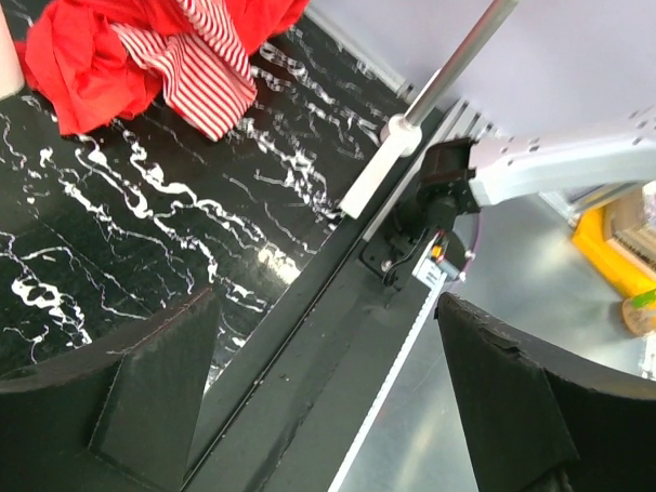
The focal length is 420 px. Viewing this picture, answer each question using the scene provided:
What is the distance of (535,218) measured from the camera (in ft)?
2.347

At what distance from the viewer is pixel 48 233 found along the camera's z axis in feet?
1.375

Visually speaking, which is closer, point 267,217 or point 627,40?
point 267,217

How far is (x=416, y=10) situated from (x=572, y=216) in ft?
1.495

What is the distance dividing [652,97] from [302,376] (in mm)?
642

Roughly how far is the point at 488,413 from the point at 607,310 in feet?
2.423

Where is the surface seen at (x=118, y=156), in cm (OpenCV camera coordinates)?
(-23.6, -10.1, 47.7)

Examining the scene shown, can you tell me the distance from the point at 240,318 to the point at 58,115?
29.7cm

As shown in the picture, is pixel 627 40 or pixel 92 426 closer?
pixel 92 426

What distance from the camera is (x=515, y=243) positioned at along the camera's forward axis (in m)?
0.672

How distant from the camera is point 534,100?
2.305 feet

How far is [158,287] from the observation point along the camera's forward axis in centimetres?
44.0

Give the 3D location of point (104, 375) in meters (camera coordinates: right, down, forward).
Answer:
(-0.041, 0.024, 0.077)

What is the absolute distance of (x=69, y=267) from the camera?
0.414 m

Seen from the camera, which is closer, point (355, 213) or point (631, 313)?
point (355, 213)

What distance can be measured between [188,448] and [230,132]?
0.480 m

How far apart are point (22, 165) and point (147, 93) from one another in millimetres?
159

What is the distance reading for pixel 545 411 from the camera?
7.5 centimetres

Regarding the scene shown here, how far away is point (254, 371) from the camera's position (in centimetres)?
44.5

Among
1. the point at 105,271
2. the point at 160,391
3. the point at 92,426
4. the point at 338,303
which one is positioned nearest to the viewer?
the point at 92,426

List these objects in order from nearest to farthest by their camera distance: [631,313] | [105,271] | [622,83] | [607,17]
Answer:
[105,271], [607,17], [622,83], [631,313]

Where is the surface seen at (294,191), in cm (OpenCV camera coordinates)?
(-4.3, -7.0, 55.0)

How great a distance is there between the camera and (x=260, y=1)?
560 millimetres
